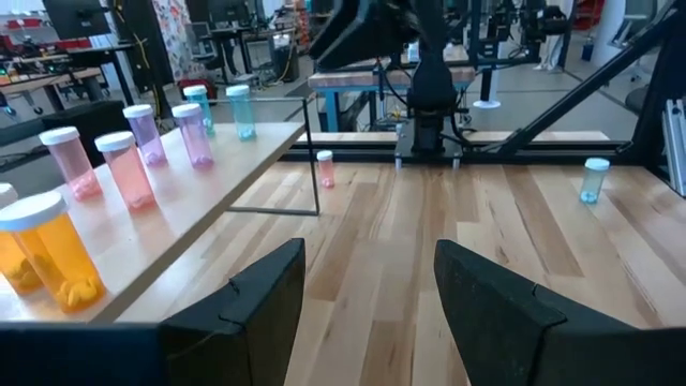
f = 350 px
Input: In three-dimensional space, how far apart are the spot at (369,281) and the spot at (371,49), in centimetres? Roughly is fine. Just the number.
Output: 25
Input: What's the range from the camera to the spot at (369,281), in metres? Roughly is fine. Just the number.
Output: 0.41
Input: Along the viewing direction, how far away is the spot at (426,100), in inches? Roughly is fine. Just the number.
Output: 25
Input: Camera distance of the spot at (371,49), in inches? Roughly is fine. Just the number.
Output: 13
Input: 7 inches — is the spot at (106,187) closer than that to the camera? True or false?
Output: False
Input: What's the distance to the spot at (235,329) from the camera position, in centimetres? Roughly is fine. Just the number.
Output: 6
